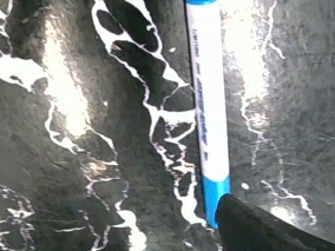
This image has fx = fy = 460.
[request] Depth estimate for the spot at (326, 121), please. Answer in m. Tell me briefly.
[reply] The camera is separated from the spot at (326, 121) by 0.235m.
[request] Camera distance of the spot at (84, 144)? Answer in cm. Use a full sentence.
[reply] In this image, the depth of the spot at (84, 144) is roughly 22.7cm.
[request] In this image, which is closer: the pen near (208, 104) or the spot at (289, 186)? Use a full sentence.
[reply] Of the pen near (208, 104) and the spot at (289, 186), the shallower in depth is the pen near (208, 104).
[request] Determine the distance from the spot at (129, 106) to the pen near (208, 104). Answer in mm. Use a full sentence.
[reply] Measured point to point, the spot at (129, 106) and the pen near (208, 104) are 37mm apart.
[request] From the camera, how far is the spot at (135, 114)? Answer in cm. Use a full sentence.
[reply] Seen from the camera, the spot at (135, 114) lies at a depth of 22.3cm.
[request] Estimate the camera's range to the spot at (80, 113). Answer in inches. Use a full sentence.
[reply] The distance between the lens and the spot at (80, 113) is 8.6in.
